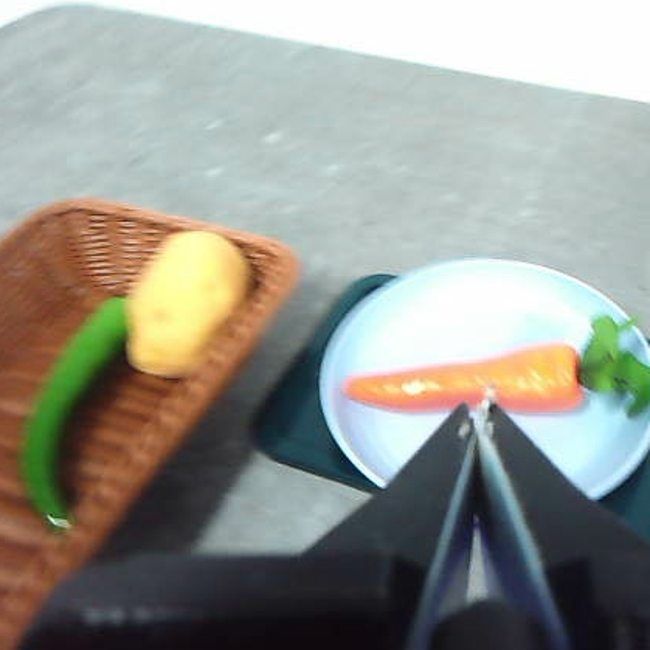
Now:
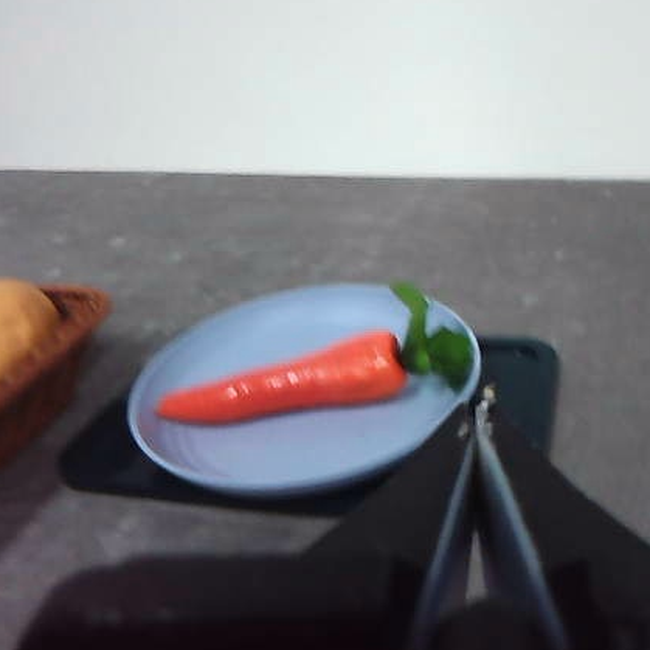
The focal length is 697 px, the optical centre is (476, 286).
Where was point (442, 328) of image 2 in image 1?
[627, 352]
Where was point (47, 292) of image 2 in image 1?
[235, 242]
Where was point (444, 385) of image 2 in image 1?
[617, 402]
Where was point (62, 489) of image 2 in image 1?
[259, 456]
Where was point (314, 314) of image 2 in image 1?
[484, 288]
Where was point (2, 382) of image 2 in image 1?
[212, 361]
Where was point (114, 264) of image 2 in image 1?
[271, 169]
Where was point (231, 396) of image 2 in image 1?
[417, 389]
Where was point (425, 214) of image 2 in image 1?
[585, 149]
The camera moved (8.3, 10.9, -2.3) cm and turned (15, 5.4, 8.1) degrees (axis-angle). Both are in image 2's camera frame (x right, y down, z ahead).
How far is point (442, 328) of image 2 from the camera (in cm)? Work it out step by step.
In image 1: (627, 352)
Lens distortion: small
With the camera's turn undone = (627, 352) rotated by (-15, -5.4, -8.1) degrees = (587, 523)
Shift in y = 523 - 328 = 195 px
Pixels from centre = 523 - 286 = 237 px
Depth = (focal length * move down - pixels from centre * move ahead) / shift = (697 * 10.9 - 237 * (-2.3)) / 195 = (7597.3 - (-545.1)) / 195 = 8142.4 / 195 = 41.8 cm
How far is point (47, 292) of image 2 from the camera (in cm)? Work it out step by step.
In image 1: (235, 242)
Lens distortion: small
With the camera's turn undone = (235, 242) rotated by (-15, -5.4, -8.1) degrees = (161, 470)
Shift in y = 470 - 292 = 178 px
Pixels from centre = 470 - 286 = 184 px
Depth = (focal length * move down - pixels from centre * move ahead) / shift = (697 * 10.9 - 184 * (-2.3)) / 178 = (7597.3 - (-423.2)) / 178 = 8020.5 / 178 = 45.1 cm
